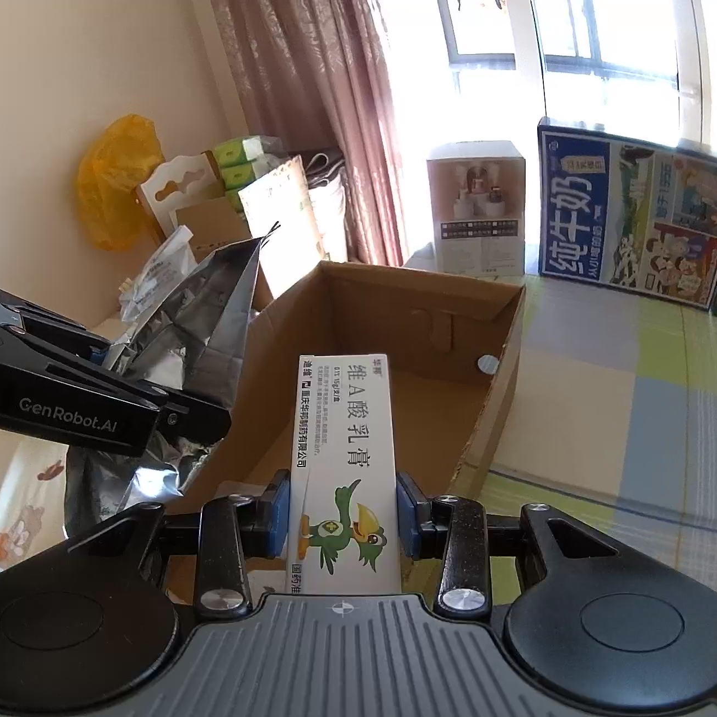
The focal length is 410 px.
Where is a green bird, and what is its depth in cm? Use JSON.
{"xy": [332, 530], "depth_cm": 12.0}
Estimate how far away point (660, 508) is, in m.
0.268
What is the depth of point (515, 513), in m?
0.311
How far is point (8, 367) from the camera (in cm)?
8.1
